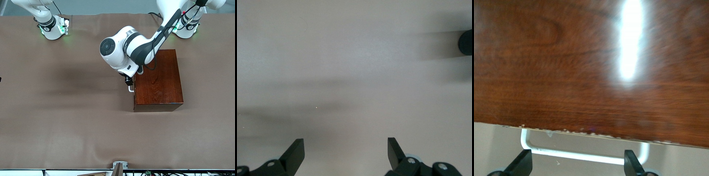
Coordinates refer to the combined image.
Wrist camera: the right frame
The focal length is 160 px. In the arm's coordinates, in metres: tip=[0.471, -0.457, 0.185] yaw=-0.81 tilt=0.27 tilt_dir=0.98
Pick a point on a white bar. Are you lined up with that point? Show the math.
White bar: at (586, 156)
Going straight down, the gripper lands at: (581, 152)
Error right in the image ≈ 0.006 m
Error up in the image ≈ -0.005 m
Image right, in the arm's axes = (cos(yaw), sin(yaw)) = (cos(-0.81), sin(-0.81)) = (0.689, -0.724)
Image up, in the arm's axes = (-sin(yaw), cos(yaw)) = (0.724, 0.689)
Move = error right × image right + error up × image up = 0.006 × (0.689, -0.724) + (-0.005) × (0.724, 0.689) = (0.001, -0.008) m
Target = tip + move = (0.471, -0.457) + (0.001, -0.008) = (0.472, -0.465) m
Length of the move = √(0.001² + (-0.008)²) = 0.008 m
Lined up (within 0.02 m)? 0.008 < 0.02, so yes
